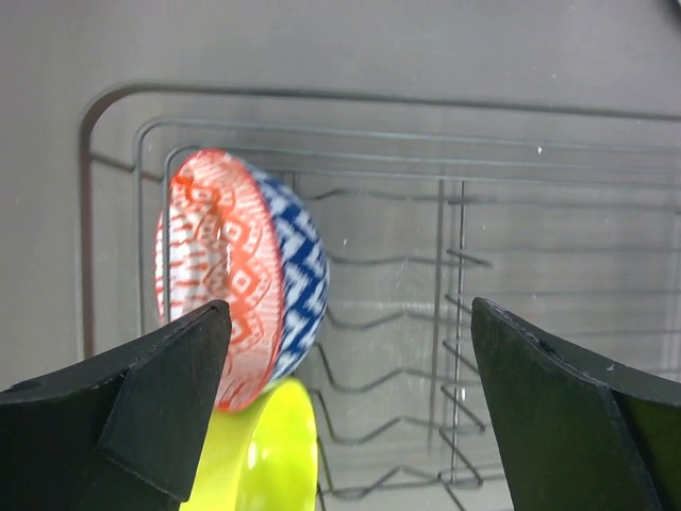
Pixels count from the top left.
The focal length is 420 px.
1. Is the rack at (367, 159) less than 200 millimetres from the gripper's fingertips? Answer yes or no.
yes
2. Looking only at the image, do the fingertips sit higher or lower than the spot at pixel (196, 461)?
higher
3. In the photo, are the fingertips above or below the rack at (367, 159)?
below
